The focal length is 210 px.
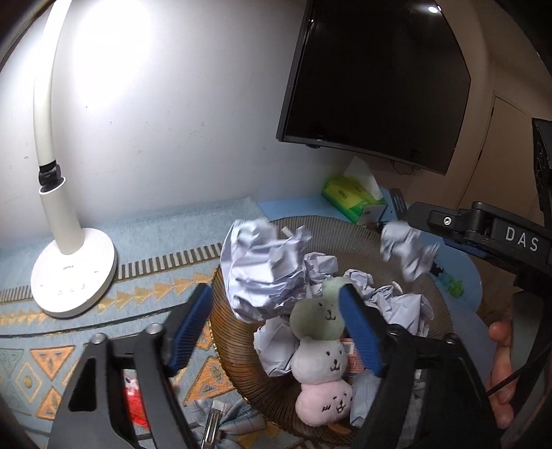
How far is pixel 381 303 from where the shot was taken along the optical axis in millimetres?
175

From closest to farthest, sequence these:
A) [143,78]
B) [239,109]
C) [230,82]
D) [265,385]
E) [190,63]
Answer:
[265,385], [143,78], [190,63], [230,82], [239,109]

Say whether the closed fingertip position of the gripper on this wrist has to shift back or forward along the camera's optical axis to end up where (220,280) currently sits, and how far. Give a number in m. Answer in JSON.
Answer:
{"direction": "forward", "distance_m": 0.043}

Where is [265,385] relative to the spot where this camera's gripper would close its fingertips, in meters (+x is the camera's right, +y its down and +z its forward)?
(-0.006, 0.089, 0.006)

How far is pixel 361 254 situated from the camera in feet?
0.928

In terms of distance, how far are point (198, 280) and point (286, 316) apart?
12.9 centimetres

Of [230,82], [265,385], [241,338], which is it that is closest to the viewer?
[265,385]

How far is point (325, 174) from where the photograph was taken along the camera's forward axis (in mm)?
480

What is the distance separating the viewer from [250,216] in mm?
373

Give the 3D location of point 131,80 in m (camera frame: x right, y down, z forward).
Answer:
(-0.190, -0.199, 0.180)

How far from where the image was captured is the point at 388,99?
0.933 ft

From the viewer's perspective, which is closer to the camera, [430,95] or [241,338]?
[241,338]

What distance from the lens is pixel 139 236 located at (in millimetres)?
277

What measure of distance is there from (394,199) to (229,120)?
33.7 cm

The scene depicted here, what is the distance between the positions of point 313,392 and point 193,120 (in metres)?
0.350

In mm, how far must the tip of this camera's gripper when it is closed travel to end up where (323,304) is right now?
55

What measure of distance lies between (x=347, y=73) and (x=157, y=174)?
12.47 inches

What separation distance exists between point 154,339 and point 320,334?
4.74 inches

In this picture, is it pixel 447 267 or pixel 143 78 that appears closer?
pixel 143 78

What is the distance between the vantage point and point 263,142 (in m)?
0.354

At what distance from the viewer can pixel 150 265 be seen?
0.243 metres

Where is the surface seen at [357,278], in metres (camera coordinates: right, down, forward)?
(0.101, 0.057, 0.239)

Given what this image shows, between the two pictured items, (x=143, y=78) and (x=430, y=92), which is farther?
(x=430, y=92)

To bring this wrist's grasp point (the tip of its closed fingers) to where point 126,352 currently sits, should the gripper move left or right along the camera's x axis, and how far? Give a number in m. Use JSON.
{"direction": "left", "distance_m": 0.056}

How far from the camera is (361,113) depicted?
10.99 inches

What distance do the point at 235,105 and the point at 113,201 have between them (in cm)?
24.6

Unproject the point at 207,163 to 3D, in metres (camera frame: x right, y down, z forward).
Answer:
(-0.109, -0.109, 0.323)
